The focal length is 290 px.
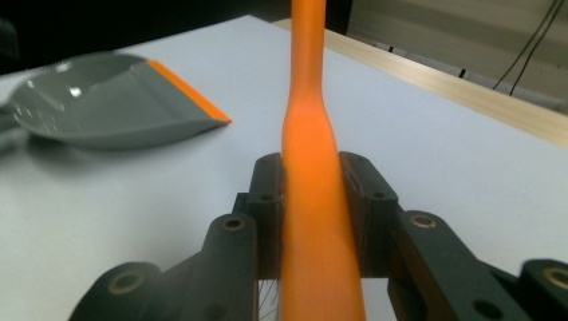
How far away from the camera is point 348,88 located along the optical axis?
320mm

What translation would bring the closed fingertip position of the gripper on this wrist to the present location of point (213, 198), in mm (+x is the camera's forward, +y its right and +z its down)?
(96, -59, 21)

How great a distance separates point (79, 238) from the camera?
18.5 centimetres

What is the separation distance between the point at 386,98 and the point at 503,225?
0.162 meters

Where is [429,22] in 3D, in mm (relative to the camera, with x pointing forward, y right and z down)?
(1249, 630, -597)

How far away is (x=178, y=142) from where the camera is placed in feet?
0.838

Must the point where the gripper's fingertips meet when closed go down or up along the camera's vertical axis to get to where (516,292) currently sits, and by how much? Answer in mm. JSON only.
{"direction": "down", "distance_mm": 20}

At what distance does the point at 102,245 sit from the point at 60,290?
0.030m

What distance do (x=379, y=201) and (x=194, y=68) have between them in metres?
0.340

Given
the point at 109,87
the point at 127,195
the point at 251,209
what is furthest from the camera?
the point at 109,87

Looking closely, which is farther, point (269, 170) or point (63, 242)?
point (63, 242)

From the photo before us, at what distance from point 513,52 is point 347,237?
137.7 cm

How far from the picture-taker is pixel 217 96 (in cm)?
31.1

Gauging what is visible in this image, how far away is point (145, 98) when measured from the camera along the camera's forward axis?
0.304 meters

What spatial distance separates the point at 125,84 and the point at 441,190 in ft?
1.092

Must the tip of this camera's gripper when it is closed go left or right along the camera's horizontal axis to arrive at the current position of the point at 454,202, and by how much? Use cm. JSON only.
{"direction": "right", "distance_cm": 11.1}

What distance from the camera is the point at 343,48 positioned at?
0.446 m

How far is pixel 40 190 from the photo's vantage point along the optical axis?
0.708 feet

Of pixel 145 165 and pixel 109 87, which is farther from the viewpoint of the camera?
pixel 109 87

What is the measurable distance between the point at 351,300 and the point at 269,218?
27 millimetres

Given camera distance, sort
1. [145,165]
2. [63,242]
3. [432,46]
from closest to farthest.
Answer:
1. [63,242]
2. [145,165]
3. [432,46]

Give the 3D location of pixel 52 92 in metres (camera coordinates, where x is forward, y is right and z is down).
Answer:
(0.277, -0.221, -0.064)

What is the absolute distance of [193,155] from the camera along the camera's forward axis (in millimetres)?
242

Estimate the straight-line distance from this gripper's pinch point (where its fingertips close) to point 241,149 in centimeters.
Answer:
14.4

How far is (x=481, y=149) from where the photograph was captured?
244 mm

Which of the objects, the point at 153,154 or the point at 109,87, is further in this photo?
the point at 109,87

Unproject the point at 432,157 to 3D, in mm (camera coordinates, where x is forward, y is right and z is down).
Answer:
(238, 122, -2)
